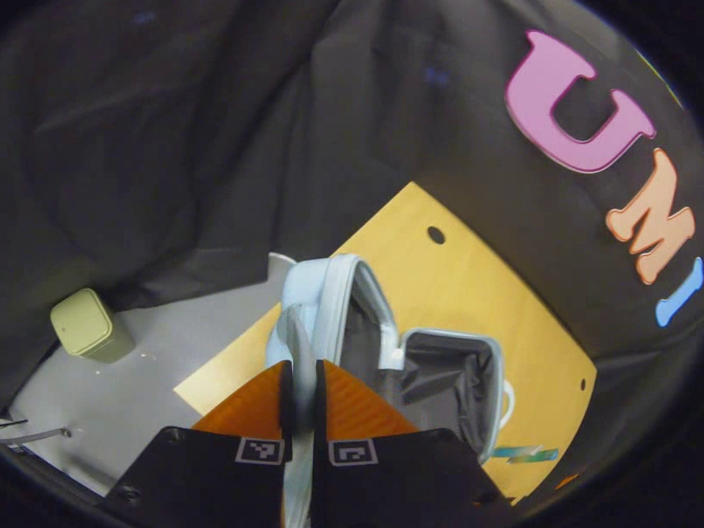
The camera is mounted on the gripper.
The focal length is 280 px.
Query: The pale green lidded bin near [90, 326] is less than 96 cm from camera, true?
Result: Yes
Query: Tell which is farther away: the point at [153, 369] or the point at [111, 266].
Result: The point at [153, 369]
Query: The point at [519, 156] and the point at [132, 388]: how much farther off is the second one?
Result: Around 16.2 cm
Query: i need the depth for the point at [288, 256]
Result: Around 118.8 cm
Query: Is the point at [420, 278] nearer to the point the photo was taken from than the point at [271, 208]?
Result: Yes
